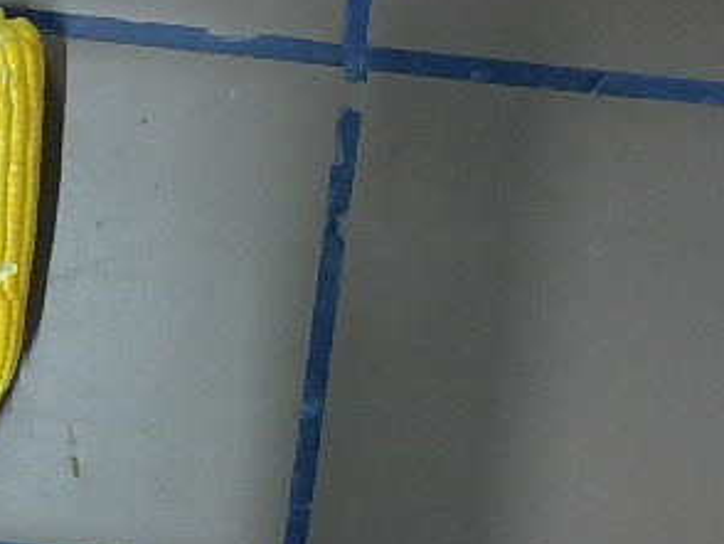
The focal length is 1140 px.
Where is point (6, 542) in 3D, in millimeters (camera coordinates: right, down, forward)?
(-161, 123, 511)

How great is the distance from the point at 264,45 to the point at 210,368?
0.14m

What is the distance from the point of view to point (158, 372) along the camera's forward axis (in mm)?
501

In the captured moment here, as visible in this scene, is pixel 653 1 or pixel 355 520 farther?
pixel 355 520

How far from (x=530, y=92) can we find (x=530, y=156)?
0.03 meters

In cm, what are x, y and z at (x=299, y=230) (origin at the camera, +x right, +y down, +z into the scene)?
(-2.7, -1.8, 49.3)

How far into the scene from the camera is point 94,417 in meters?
0.50

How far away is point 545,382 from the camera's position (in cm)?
52.0

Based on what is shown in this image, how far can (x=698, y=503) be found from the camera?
1.775ft

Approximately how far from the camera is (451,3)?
47.8 centimetres

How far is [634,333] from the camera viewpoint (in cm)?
51.9

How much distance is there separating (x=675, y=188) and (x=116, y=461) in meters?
0.27

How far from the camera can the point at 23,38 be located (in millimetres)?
435

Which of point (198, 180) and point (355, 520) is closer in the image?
point (198, 180)

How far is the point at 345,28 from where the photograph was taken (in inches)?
18.71

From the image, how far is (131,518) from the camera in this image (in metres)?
0.51

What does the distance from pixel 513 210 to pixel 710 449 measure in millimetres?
142

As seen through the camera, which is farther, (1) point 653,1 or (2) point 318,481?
(2) point 318,481

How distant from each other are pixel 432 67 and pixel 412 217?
0.213ft

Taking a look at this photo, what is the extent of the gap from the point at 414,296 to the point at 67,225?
154 mm

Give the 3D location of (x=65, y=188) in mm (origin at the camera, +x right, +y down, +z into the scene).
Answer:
(-128, -36, 480)
